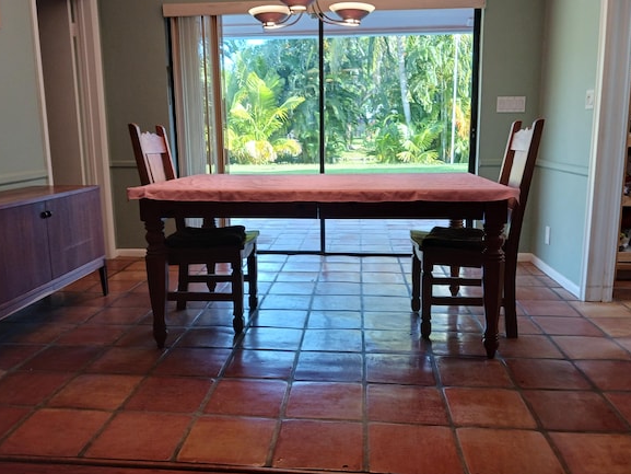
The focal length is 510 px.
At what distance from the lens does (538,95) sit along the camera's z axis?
381 centimetres

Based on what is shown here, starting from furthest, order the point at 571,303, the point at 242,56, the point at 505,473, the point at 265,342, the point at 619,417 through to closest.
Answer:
the point at 242,56
the point at 571,303
the point at 265,342
the point at 619,417
the point at 505,473

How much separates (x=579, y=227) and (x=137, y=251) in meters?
3.28

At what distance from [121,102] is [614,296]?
3.74 meters

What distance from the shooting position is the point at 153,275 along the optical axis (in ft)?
7.73

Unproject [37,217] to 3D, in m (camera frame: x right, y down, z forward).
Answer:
(-1.33, -0.09, 2.42)

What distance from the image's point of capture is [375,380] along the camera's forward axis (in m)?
2.08

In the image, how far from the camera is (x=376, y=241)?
4.75 meters

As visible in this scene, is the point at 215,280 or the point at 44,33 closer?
the point at 215,280

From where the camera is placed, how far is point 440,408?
6.12ft

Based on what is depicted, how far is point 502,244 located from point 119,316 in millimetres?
2032

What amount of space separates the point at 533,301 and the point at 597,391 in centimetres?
111

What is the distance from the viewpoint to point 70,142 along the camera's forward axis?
3.90 metres

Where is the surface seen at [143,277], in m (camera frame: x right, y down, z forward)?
(-1.21, 0.29, 3.59)

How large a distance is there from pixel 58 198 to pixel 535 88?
3.32 metres

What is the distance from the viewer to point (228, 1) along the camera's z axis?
3.81 m

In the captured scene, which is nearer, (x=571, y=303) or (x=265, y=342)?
(x=265, y=342)

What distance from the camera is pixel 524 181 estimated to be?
7.64 ft

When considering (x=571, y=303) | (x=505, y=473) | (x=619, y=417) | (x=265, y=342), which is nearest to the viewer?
(x=505, y=473)

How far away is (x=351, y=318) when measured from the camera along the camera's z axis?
110 inches

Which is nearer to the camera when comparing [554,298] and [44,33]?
[554,298]

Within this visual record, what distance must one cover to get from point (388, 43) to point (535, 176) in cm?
188

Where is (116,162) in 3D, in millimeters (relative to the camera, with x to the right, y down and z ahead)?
(-1598, -597, 4056)
